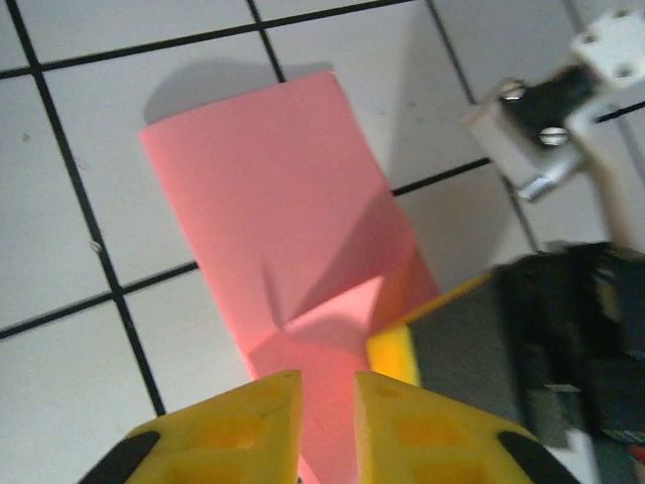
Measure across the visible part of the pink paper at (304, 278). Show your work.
Real size ≈ 9.8 cm
Edge pixels: (223, 317), (410, 228)
Size in the image = sqrt((410 - 223)^2 + (317 - 228)^2) = 207 px
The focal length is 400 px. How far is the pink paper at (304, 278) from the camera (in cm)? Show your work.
Distance from the camera = focal length * real size / size in the image = 400 * 9.8 / 207 = 18.9 cm
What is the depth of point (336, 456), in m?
0.17
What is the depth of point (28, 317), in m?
0.15
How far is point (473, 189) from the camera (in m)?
0.21
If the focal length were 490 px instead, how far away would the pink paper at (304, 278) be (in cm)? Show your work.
Distance from the camera = focal length * real size / size in the image = 490 * 9.8 / 207 = 23.2 cm
